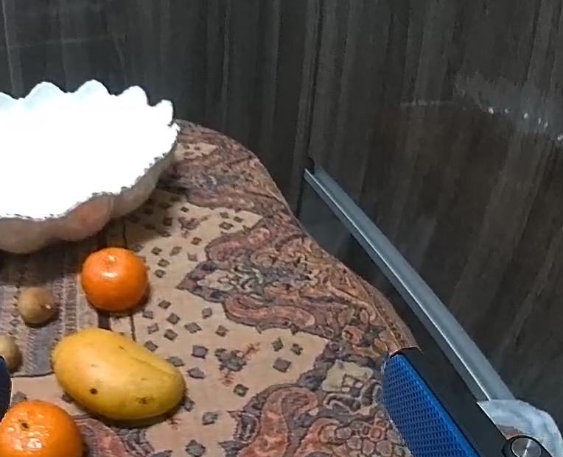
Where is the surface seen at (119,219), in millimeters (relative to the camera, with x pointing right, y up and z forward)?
(-142, 8, 383)

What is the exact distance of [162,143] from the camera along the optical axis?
0.398 m

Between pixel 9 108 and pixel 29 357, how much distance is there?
1.109ft

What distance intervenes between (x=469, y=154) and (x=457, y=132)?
22 millimetres

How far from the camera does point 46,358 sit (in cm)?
25.2

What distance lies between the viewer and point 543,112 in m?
0.271

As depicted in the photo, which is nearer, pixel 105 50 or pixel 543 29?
pixel 543 29

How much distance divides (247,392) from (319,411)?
4.4cm

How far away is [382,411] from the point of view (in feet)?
0.825

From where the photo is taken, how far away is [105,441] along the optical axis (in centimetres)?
21.4

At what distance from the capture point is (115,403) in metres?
0.212

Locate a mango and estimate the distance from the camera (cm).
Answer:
(117, 383), 21.5 cm

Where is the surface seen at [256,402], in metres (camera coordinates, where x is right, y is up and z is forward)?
(-0.012, -0.100, 0.250)

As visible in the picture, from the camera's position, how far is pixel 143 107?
45.6cm

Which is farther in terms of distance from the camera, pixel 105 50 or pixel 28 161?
pixel 105 50

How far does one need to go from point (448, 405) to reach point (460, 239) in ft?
1.034

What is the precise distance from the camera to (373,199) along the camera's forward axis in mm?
497

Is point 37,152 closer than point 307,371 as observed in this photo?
No
